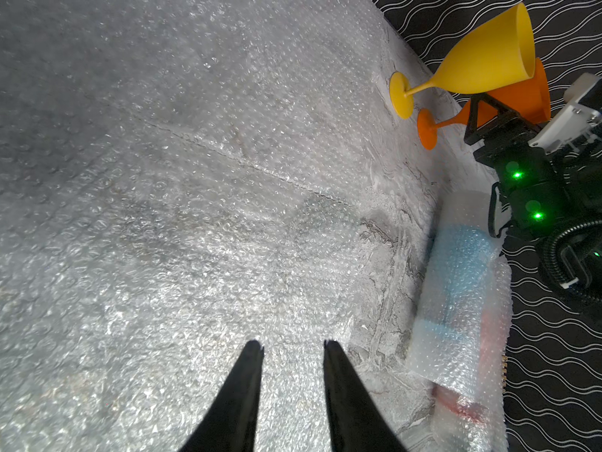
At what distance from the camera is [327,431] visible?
1.021 feet

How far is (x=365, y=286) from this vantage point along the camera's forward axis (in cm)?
36.0

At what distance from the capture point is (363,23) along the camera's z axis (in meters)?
0.366

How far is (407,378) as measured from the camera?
1.381 ft

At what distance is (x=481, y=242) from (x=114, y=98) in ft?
1.728

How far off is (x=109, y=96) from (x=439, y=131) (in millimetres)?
545

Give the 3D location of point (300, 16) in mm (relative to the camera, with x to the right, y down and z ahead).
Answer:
(-1, -234, 293)

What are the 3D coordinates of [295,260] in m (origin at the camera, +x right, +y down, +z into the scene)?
(-0.007, 0.036, 0.287)

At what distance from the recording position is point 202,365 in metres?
0.224

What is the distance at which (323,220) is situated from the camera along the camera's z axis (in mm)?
313

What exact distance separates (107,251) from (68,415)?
4.07 inches

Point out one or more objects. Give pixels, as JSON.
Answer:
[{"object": "orange goblet", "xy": [525, 93]}]

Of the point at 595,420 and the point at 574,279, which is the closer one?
the point at 574,279

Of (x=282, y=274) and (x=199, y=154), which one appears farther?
(x=282, y=274)

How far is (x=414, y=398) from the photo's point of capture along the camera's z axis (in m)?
0.434

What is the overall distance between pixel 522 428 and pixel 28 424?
98.4 cm

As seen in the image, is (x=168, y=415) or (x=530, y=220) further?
(x=530, y=220)

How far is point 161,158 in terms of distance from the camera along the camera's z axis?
0.205 meters
